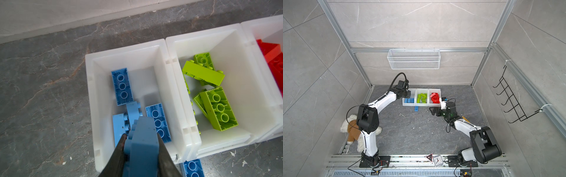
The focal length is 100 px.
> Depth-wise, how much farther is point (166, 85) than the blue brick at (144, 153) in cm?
About 7.9 cm further away.
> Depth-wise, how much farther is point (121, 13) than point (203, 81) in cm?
About 6.2 cm further away.
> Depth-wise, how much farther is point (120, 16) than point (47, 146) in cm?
About 5.5 cm further away.
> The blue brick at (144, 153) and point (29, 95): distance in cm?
Around 28.2 cm, point to point.
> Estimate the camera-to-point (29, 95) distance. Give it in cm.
21.2 cm from the camera.
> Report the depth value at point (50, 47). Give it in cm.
The camera is 23.2 cm from point (50, 47).
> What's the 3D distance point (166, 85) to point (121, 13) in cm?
They're about 21.9 cm apart.
